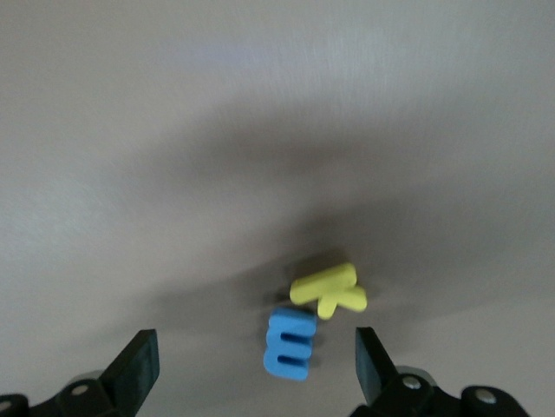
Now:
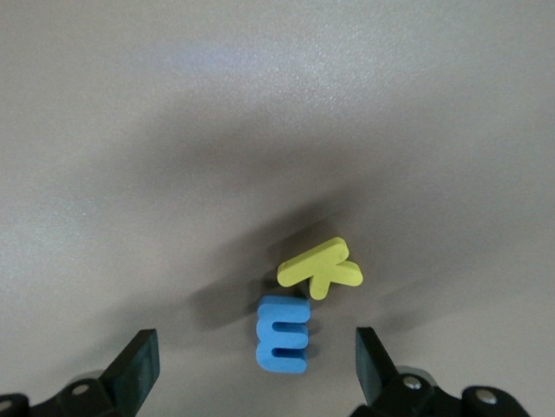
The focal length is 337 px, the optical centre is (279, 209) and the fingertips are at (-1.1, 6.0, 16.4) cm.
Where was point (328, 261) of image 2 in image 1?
[337, 285]
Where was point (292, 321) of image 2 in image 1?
[299, 333]
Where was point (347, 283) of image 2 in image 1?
[352, 307]
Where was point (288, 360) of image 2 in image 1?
[291, 368]
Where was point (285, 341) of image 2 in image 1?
[291, 351]
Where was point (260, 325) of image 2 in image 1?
[270, 333]
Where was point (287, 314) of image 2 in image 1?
[295, 326]
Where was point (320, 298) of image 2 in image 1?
[326, 317]
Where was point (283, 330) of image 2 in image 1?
[289, 341]
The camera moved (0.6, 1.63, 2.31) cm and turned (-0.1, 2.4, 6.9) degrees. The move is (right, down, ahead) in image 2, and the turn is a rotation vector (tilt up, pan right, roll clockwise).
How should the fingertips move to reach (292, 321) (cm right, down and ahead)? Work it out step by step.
In image 1: (299, 333)
Lens distortion: small
Corrected for the turn = (299, 333) rotated by (0.1, -2.4, -6.9) degrees = (300, 330)
Disparity in y = 330 − 321 = 9 px, too small to triangulate
Depth by eye ≈ 15.5 cm
Right of the camera = (x − centre x) × depth ÷ focal length = (292 − 279) × 15.5 ÷ 337 = 0.6 cm
Down from the camera = (y − centre y) × depth ÷ focal length = (321 − 209) × 15.5 ÷ 337 = 5.2 cm
From the fingertips = (right, down, depth) − fingertips = (0.6, 5.2, 15.5) − (-1.1, 6.0, 16.4) = (1.7, -0.8, -0.9) cm
Is that point where the fingertips would close? yes
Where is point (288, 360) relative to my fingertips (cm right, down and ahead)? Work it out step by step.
In image 1: (291, 368)
Lens distortion: small
Corrected for the turn = (291, 368) rotated by (0.1, -2.4, -6.9) degrees = (296, 365)
Disparity in x = 296 − 288 = 8 px, too small to triangulate
Depth by eye ≈ 15.9 cm
Right of the camera = (x − centre x) × depth ÷ focal length = (288 − 279) × 15.9 ÷ 337 = 0.4 cm
Down from the camera = (y − centre y) × depth ÷ focal length = (360 − 209) × 15.9 ÷ 337 = 7.1 cm
From the fingertips = (right, down, depth) − fingertips = (0.4, 7.1, 15.9) − (-1.1, 6.0, 16.4) = (1.5, 1.1, -0.5) cm
Is that point where the fingertips would close? maybe
